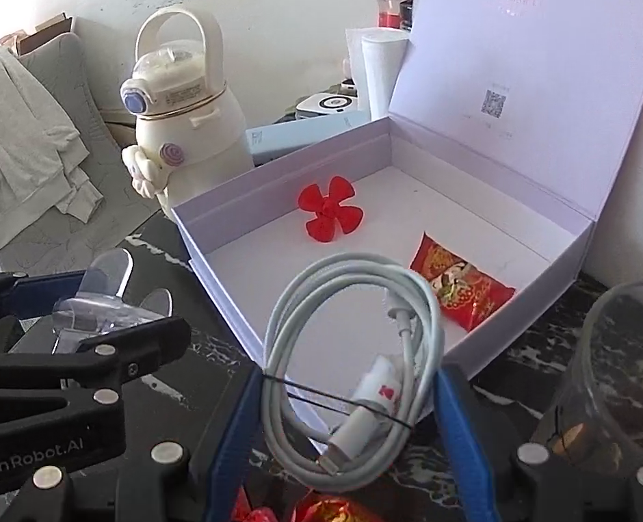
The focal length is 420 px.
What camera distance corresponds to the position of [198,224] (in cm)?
33.3

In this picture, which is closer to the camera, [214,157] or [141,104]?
[141,104]

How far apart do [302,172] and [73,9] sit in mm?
1024

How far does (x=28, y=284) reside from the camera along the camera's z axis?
15.8cm

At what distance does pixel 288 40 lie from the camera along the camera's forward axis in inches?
24.36

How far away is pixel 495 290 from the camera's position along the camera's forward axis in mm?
267

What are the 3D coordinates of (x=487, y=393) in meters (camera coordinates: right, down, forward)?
(0.099, 0.080, 0.231)

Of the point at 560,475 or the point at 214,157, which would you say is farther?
the point at 214,157

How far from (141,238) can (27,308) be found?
0.792ft

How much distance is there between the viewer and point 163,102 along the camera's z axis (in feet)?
0.958

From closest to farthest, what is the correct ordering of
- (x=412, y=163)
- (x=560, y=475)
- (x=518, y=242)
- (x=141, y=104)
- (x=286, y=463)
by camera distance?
(x=560, y=475) < (x=286, y=463) < (x=141, y=104) < (x=518, y=242) < (x=412, y=163)

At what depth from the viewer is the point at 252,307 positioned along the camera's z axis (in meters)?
0.304

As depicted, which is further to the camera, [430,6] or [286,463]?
[430,6]

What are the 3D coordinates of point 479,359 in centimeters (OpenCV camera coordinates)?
(9.2, 5.8, 22.9)

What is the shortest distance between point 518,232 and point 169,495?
0.312 metres

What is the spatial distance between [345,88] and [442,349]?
1.627 ft

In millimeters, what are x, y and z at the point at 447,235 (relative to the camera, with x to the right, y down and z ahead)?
(103, -21, 332)

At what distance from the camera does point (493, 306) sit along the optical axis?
0.260 metres

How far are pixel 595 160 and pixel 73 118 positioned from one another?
1.007 meters

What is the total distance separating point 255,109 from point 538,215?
23.86 inches

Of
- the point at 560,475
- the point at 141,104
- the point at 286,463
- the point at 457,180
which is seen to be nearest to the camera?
the point at 560,475

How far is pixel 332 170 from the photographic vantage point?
38.2 cm

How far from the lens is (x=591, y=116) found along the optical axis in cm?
23.0
